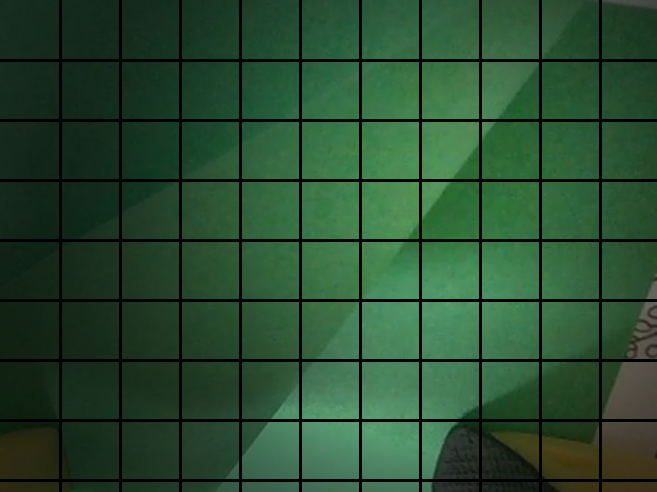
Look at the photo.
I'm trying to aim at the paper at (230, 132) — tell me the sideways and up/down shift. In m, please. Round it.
0.01 m to the left / 0.05 m up
